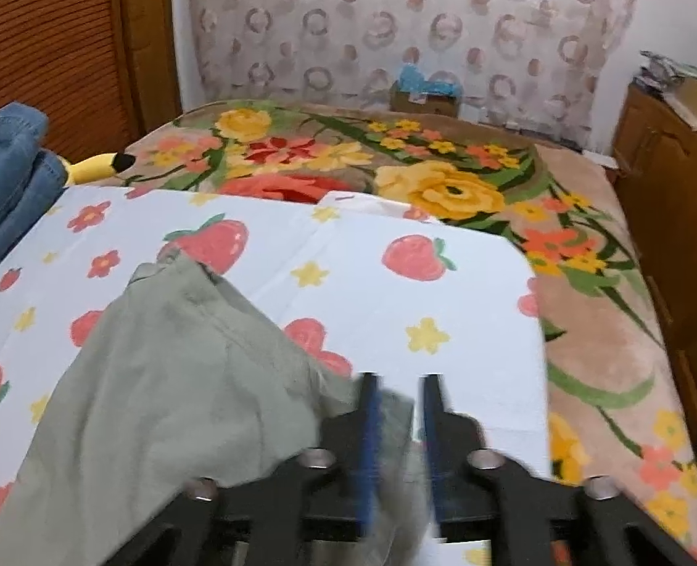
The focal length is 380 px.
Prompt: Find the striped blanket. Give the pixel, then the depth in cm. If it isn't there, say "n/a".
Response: n/a

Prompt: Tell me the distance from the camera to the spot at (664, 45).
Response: 125.9 centimetres.

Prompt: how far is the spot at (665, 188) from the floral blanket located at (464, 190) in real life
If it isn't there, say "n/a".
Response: 104.0 centimetres.

